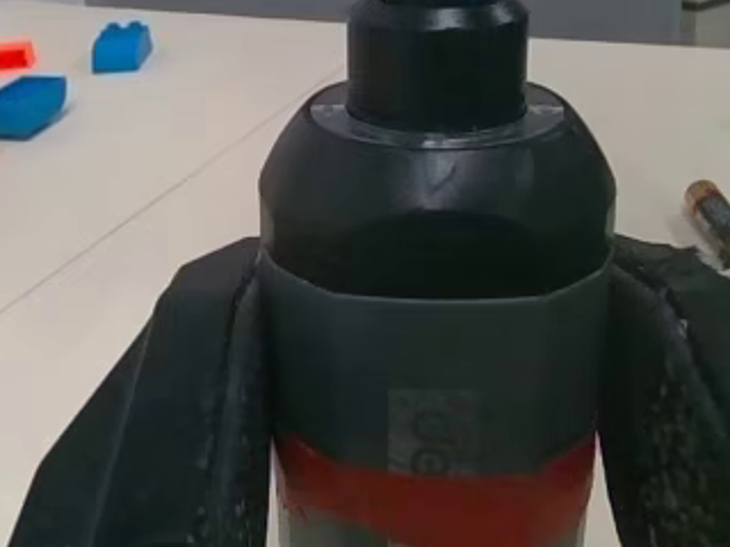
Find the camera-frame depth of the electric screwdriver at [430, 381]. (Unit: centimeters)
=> 7.9 centimeters
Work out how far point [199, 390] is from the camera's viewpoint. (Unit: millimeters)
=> 71 millimeters
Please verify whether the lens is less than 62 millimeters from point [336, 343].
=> No
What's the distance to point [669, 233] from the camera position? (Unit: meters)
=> 0.356 meters
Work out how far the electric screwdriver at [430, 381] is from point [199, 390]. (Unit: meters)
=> 0.020 meters
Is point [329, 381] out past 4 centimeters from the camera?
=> Yes
